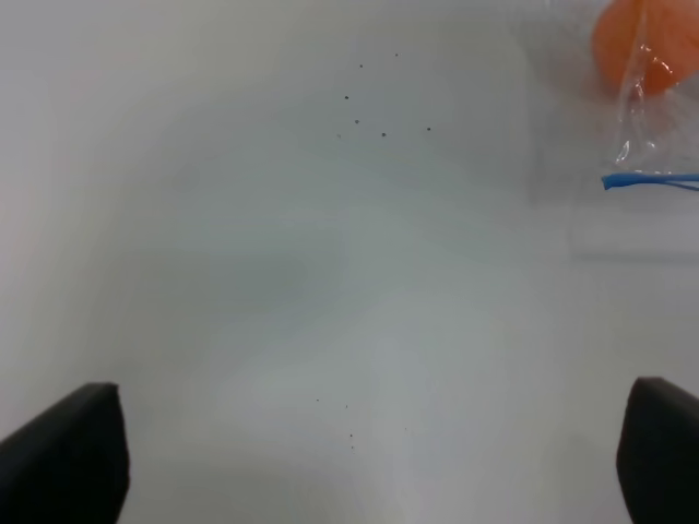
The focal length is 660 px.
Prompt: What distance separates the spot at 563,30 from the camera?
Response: approx. 54.2 centimetres

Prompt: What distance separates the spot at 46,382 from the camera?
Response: approx. 37.2 centimetres

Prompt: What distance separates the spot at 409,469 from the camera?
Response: approx. 33.7 centimetres

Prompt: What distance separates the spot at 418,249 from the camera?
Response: approx. 41.9 centimetres

